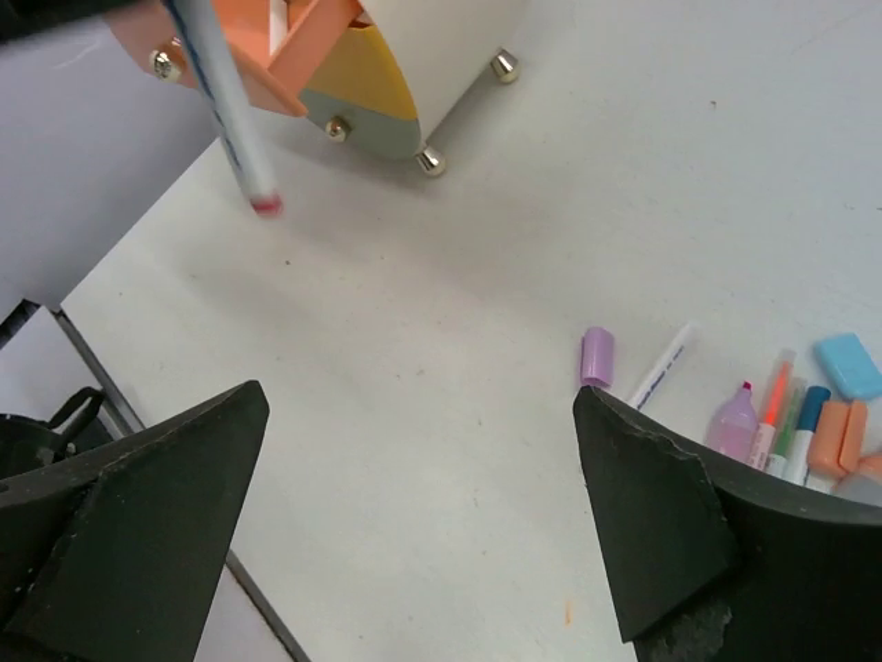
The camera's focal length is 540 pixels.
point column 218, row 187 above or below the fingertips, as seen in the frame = above
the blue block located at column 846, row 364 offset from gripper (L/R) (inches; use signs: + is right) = 10
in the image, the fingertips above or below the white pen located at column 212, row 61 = below
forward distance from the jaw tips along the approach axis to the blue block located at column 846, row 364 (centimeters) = 11
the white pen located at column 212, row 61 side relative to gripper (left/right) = left
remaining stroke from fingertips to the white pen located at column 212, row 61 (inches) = 3
